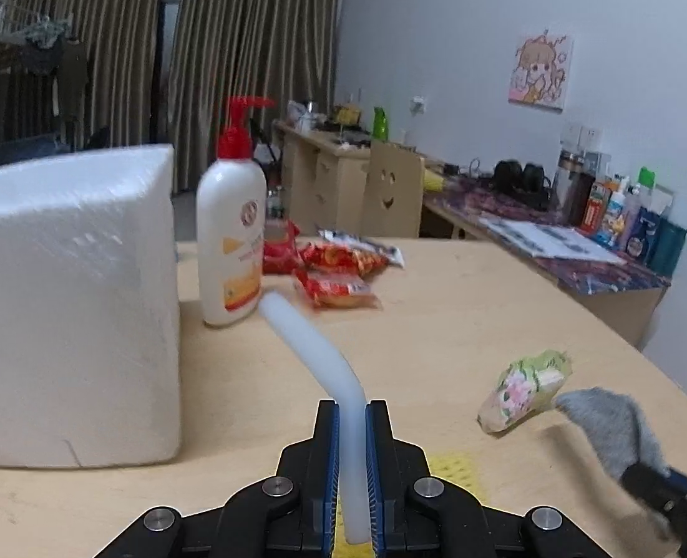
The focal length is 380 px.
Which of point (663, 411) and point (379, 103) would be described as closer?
point (663, 411)

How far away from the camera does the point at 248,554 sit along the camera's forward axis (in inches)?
2.22

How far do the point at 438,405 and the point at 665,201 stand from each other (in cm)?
101.0

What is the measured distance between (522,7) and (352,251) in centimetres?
150.1

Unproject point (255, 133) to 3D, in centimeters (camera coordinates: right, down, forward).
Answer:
(-69.4, -116.6, 284.8)

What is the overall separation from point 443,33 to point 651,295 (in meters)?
1.67

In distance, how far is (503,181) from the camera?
1180 mm

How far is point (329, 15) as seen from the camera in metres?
3.01

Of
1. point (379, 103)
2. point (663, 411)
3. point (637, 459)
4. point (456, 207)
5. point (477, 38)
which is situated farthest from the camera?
point (379, 103)

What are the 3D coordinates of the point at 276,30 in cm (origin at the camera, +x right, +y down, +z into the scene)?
(-61.7, -228.6, 295.2)

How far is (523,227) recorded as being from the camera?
840 millimetres

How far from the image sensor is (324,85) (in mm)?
3314

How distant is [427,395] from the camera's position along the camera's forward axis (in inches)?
11.35

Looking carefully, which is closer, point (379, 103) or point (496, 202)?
point (496, 202)

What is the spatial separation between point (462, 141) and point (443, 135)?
0.512 feet

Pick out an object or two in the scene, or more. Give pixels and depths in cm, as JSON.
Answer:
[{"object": "white foam strip", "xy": [313, 346], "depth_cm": 13.1}, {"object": "white foam box", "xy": [41, 308], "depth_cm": 13.1}, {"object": "lotion pump bottle", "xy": [232, 240], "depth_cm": 30.7}, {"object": "cluttered desk", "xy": [585, 259], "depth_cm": 70.1}]

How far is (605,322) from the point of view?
635mm

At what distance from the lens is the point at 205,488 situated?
0.618ft
